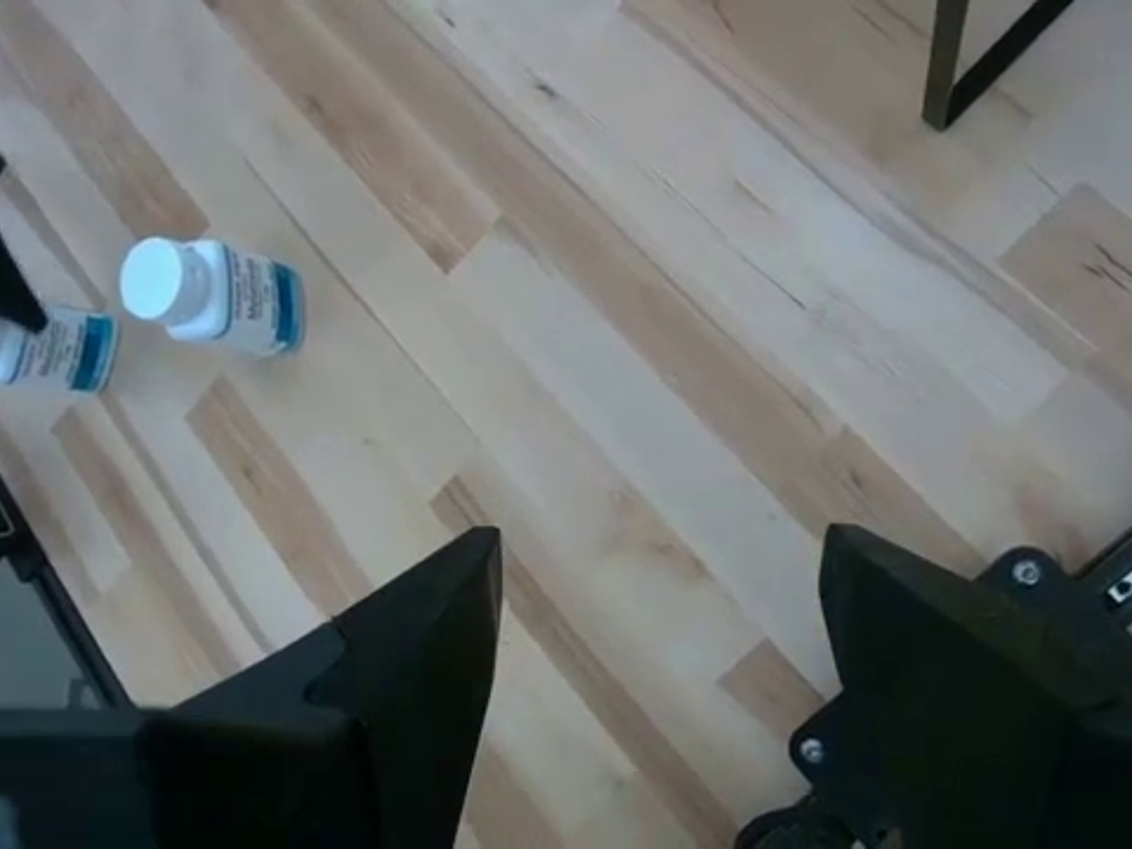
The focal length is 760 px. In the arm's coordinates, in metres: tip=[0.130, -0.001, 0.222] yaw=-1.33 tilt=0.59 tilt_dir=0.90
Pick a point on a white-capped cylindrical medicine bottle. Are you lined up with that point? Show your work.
White-capped cylindrical medicine bottle: pixel (199, 286)
Going straight down, the gripper lands at: (833, 527)
Gap right in the picture ≈ -0.276 m
Gap up in the picture ≈ 0.112 m
Picture right, in the arm's axes = (cos(yaw), sin(yaw)) = (cos(-1.33), sin(-1.33)) = (0.238, -0.971)
Picture up, in the arm's axes = (-sin(yaw), cos(yaw)) = (0.971, 0.238)
Move = gap right × picture right + gap up × picture up = -0.276 × (0.238, -0.971) + 0.112 × (0.971, 0.238) = (0.043, 0.295) m
New position = tip + move = (0.130, -0.001) + (0.043, 0.295) = (0.173, 0.294) m
Length of the move = √(0.043² + 0.295²) = 0.298 m
Lined up (within 0.02 m)? 0.298 ≥ 0.02, so no
